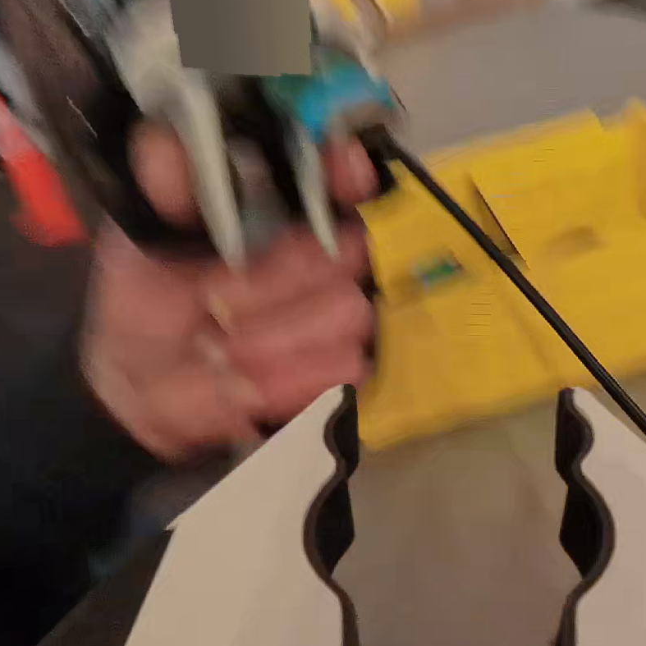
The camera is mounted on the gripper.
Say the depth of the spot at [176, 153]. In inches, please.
Close to 8.0 inches.
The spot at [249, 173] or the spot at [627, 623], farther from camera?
The spot at [249, 173] sits farther back.
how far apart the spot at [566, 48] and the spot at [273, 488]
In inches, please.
Around 51.6 inches, point to point.
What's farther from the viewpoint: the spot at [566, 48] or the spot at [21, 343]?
Looks like the spot at [21, 343].
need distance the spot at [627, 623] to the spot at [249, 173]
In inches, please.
It comes to 7.7 inches.
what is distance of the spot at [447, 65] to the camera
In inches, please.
53.8 inches from the camera.
